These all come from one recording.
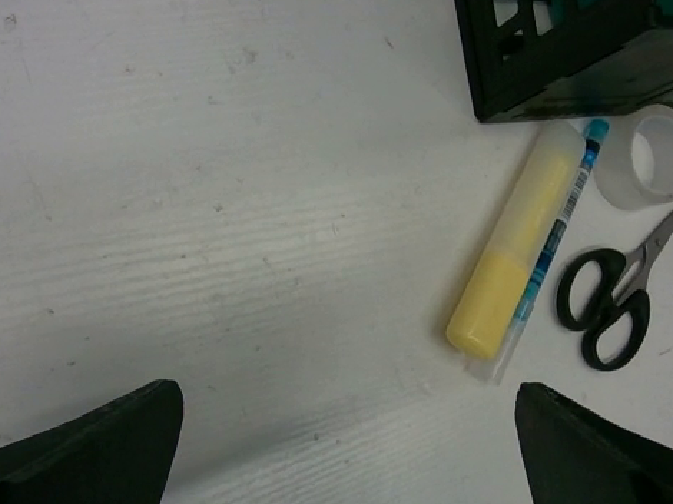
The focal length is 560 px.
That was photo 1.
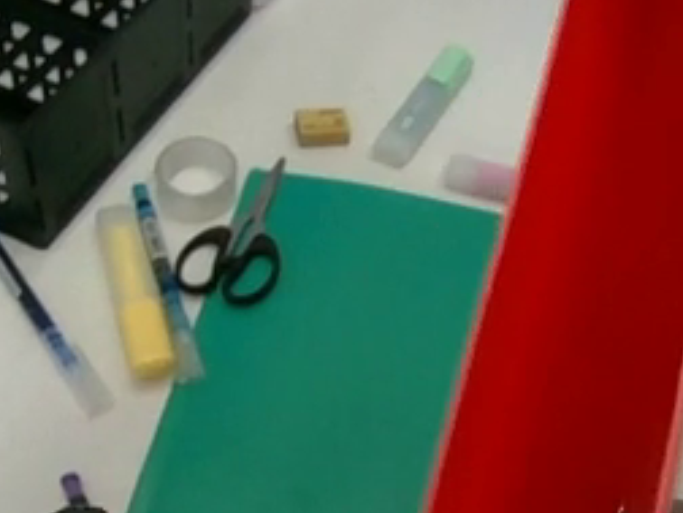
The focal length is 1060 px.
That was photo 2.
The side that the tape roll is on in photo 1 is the right.
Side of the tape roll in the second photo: left.
